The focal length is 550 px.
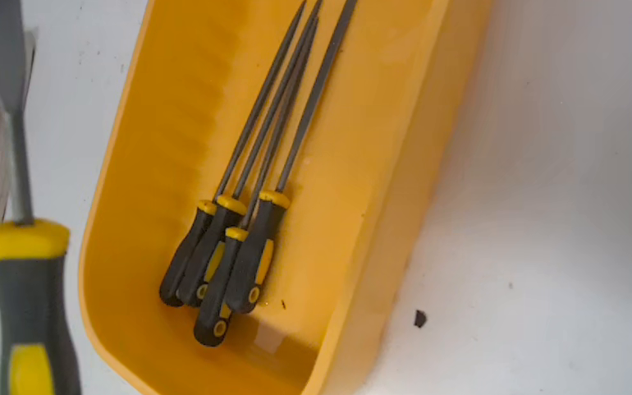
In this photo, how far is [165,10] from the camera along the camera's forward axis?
296 millimetres

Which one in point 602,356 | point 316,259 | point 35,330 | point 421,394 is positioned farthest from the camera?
point 316,259

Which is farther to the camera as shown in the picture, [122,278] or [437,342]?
[122,278]

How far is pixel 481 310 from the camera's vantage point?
0.234 meters

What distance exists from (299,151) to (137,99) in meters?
0.090

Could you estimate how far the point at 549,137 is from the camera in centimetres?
23.6

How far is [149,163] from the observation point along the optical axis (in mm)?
302

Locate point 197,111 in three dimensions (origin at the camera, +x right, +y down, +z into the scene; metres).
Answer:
(-0.071, -0.047, 0.324)

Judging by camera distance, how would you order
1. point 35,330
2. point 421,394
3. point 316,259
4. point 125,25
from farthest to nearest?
point 125,25 > point 316,259 > point 421,394 > point 35,330

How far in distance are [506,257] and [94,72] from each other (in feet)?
1.056

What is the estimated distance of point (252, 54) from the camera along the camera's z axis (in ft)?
1.071

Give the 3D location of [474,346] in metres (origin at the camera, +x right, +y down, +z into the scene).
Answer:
(0.063, 0.057, 0.233)

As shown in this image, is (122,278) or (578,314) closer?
(578,314)

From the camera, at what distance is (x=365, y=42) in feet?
0.940

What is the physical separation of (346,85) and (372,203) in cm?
10.6

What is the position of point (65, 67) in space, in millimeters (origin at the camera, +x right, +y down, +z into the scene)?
(-205, -98, 436)

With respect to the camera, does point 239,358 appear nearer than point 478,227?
No

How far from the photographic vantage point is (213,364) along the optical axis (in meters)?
0.272

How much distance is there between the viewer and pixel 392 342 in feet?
0.820

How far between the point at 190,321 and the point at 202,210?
0.192 feet

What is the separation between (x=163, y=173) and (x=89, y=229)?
0.056 m

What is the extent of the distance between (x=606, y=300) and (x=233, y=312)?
0.170m

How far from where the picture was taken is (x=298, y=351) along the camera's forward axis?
0.272m
